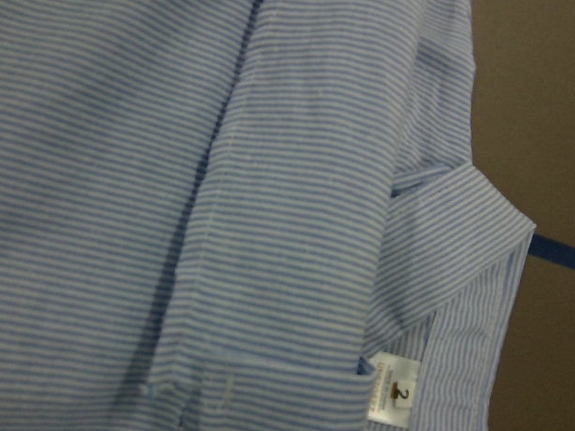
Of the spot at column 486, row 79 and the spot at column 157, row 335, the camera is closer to the spot at column 157, row 335.
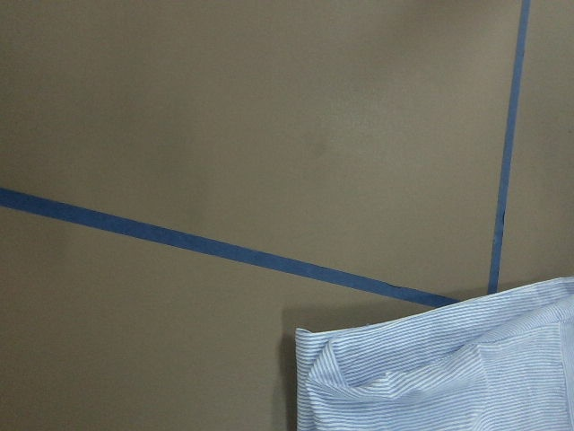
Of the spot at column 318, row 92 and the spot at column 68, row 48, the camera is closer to the spot at column 68, row 48.
